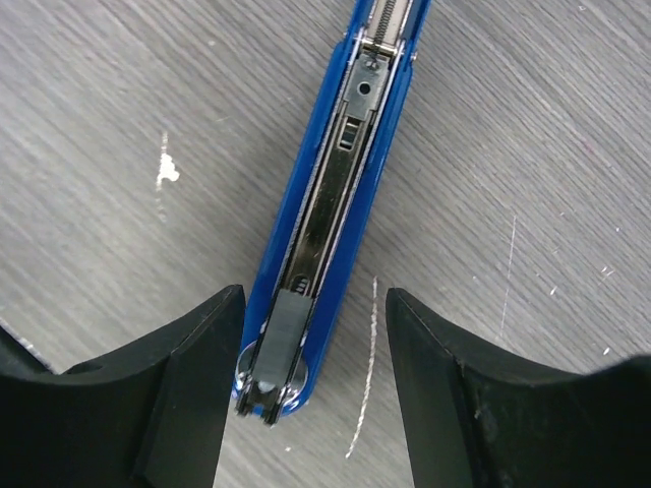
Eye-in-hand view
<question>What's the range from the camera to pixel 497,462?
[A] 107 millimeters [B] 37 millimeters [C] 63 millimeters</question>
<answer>[C] 63 millimeters</answer>
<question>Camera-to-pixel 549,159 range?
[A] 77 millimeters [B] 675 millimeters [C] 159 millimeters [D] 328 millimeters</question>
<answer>[C] 159 millimeters</answer>
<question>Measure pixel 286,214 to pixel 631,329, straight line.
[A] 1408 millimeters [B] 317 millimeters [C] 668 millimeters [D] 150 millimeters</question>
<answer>[D] 150 millimeters</answer>
